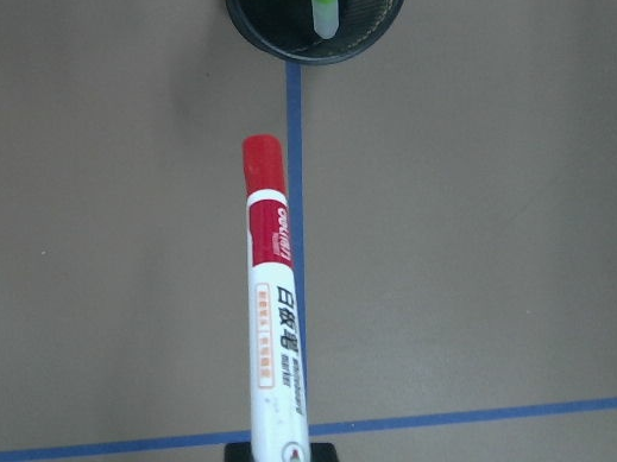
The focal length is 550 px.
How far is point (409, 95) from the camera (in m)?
0.374
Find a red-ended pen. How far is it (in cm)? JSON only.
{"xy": [277, 390], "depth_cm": 15.3}
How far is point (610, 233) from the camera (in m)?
0.404
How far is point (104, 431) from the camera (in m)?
0.422
